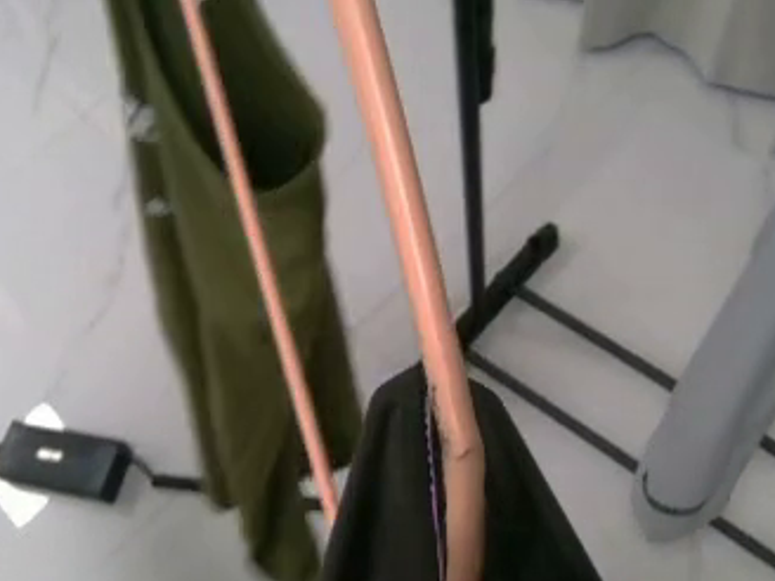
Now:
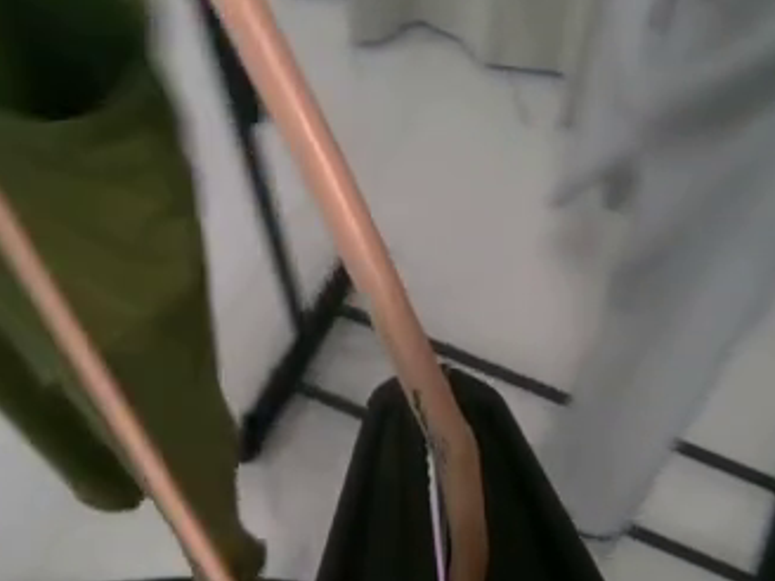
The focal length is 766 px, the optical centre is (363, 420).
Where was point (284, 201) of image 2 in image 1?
[486, 185]
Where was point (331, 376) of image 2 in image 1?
[496, 349]
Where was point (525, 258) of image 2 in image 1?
[710, 275]
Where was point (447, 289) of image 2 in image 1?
[626, 291]
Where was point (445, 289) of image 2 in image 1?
[623, 290]
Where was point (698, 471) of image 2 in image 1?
out of view
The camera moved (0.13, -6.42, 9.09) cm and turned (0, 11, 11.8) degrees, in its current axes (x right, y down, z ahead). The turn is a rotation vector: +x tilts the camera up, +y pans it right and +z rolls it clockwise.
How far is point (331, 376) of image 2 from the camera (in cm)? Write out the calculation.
In image 1: (496, 349)
Lens distortion: small
Corrected for the turn = (496, 349) rotated by (0, -11, -11.8) degrees = (332, 340)
Disparity in y = 340 - 376 = -36 px
Pixels from centre = 340 - 420 = -80 px
Depth = (focal length × move down - pixels from centre × move ahead) / disparity = (766 × (-6.42) - (-80) × 9.09) / (-36) = (-4917.72 - (-727.2)) / (-36) = -4190.52 / (-36) = 116.4 cm
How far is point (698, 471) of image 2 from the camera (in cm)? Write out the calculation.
In image 1: out of view, so can't triangulate
Depth by eye ≈ 106.8 cm
